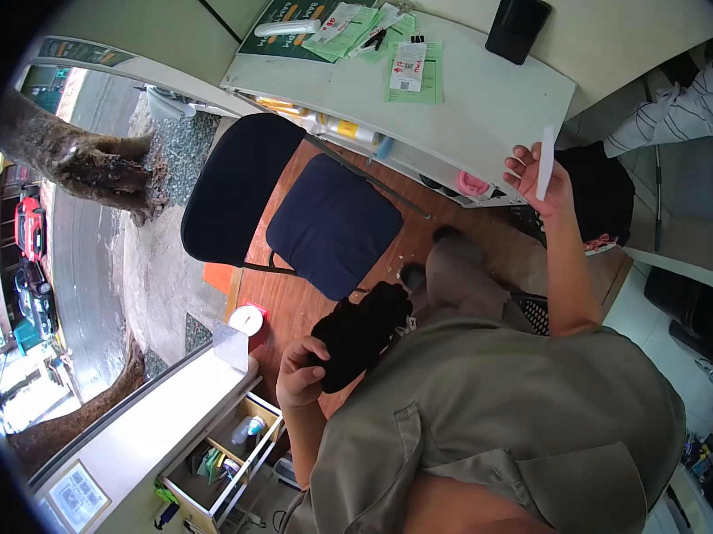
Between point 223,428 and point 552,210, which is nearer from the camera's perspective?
point 552,210

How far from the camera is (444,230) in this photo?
113.8 centimetres

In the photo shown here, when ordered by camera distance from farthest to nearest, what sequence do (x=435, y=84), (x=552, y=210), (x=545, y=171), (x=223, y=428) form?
1. (x=223, y=428)
2. (x=435, y=84)
3. (x=552, y=210)
4. (x=545, y=171)

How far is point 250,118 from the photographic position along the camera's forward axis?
508 millimetres

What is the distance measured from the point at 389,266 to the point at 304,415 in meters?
0.922

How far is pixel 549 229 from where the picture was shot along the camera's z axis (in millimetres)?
327

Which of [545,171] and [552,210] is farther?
[552,210]

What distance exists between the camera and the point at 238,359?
128.0 centimetres

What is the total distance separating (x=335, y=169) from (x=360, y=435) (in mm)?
757

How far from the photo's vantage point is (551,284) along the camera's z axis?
31.9 cm

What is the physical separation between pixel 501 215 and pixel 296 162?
3.224 feet

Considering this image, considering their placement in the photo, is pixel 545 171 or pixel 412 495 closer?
pixel 412 495

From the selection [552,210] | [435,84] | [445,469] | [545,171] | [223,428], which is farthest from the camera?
[223,428]

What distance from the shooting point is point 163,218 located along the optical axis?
75.04 inches

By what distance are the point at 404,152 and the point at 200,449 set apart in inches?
60.45

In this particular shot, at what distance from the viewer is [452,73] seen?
1.297ft

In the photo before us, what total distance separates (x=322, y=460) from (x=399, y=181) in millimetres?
1099

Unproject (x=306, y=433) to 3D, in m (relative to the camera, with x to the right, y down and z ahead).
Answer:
(-0.080, 0.238, 0.340)

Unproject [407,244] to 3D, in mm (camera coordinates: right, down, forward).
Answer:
(221, -99, 1178)

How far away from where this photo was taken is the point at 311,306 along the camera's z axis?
137.3 centimetres

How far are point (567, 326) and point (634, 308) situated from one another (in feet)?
4.837

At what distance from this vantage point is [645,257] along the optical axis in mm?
869

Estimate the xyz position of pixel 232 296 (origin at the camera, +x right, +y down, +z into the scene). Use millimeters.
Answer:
(-725, 163, 1477)
